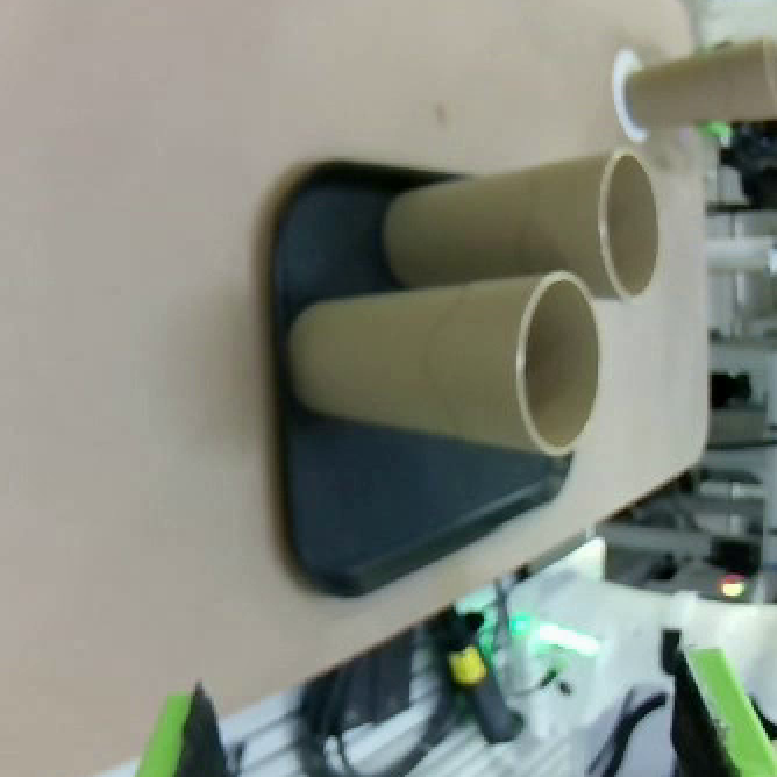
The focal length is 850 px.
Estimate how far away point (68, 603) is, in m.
0.37
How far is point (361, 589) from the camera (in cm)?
50.9
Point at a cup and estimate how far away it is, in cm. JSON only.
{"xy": [475, 361], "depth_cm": 37.9}
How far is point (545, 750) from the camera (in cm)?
105.2
